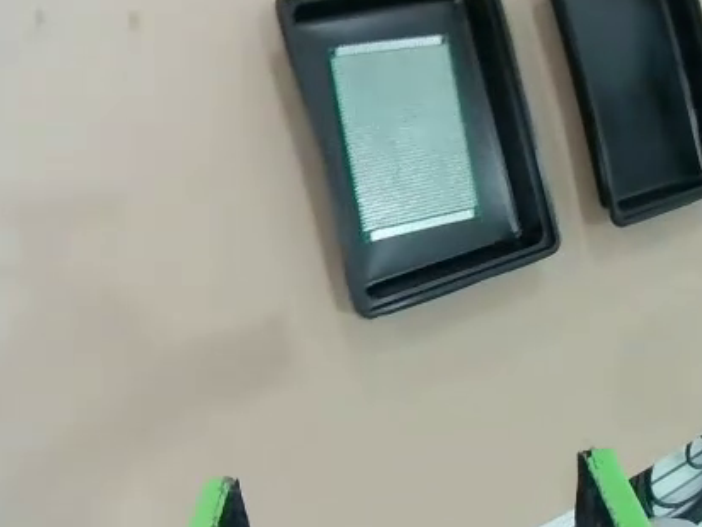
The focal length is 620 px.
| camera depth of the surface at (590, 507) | 4.6in |
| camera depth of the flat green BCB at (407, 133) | 14.6in |
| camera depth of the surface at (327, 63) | 14.0in |
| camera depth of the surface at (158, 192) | 13.2in |
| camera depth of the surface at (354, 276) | 13.3in |
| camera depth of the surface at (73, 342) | 12.9in |
